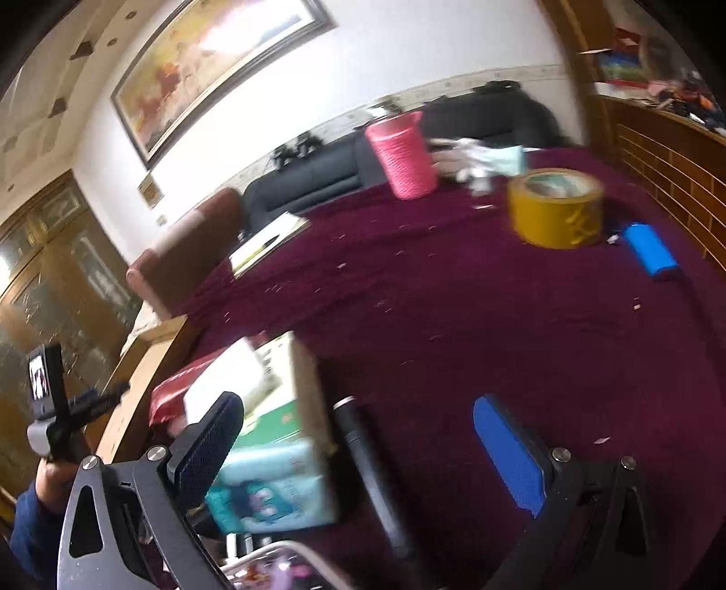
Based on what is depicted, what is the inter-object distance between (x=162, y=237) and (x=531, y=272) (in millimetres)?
1675

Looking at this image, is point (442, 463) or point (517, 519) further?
point (442, 463)

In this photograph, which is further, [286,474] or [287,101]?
[287,101]

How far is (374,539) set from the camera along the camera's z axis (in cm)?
12.1

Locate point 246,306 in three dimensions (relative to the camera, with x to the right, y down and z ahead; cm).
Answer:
(-17.6, -1.0, 41.6)

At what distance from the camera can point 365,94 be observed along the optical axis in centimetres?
121.5

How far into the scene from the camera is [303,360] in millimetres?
224

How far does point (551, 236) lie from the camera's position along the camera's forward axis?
0.720ft

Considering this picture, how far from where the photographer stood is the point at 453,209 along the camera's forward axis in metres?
0.358

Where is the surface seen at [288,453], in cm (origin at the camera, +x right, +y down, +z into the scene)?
(-3.8, 7.8, 13.6)

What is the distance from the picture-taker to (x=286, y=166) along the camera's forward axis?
4.763ft

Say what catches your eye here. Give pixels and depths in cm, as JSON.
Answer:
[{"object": "black cylinder", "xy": [372, 472], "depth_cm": 14.7}, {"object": "yellow tape roll", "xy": [556, 207], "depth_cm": 19.7}]

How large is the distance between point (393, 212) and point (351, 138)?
1.140 m

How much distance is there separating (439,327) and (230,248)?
1746mm

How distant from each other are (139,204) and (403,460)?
3.095m

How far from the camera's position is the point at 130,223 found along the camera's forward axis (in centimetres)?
216.1

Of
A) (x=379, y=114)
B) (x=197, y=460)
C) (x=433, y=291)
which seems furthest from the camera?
(x=379, y=114)

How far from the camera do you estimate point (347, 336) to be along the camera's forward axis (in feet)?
0.861
